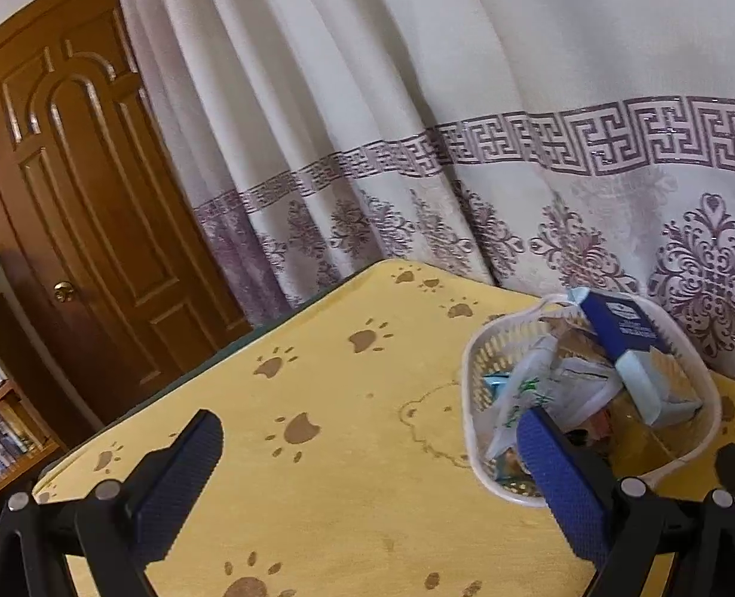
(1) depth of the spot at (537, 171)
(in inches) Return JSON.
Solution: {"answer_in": 11.8}
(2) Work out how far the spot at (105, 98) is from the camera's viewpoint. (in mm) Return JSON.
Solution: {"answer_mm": 877}
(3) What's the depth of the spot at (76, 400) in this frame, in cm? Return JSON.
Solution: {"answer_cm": 103.2}
